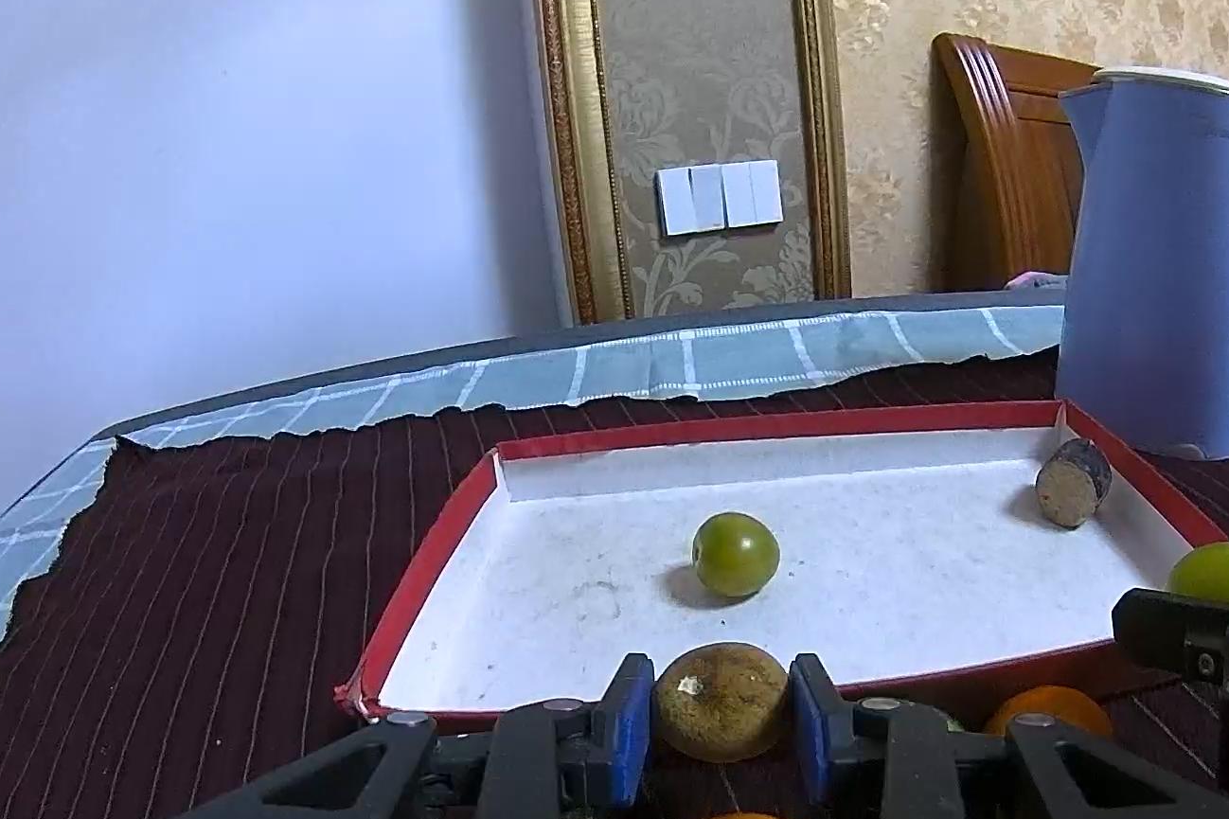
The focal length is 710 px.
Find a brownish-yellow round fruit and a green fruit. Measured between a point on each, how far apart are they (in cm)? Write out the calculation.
Brownish-yellow round fruit: pixel (719, 702), depth ≈ 13.6 cm
Green fruit: pixel (735, 552), depth ≈ 27.4 cm
Offset in the image plane ≈ 2.1 cm
Depth offset = 27.4 - 13.6 = 13.8 cm
Distance = sqrt(offset in the image plane^2 + depth offset^2) = sqrt(2.1^2 + 13.8^2) = 14.0 cm
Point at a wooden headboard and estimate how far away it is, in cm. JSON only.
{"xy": [1024, 172], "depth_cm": 98.3}
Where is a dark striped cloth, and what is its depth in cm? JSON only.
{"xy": [204, 608], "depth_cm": 30.3}
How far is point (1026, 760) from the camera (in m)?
0.081
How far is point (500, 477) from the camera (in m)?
0.355
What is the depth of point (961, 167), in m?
1.064
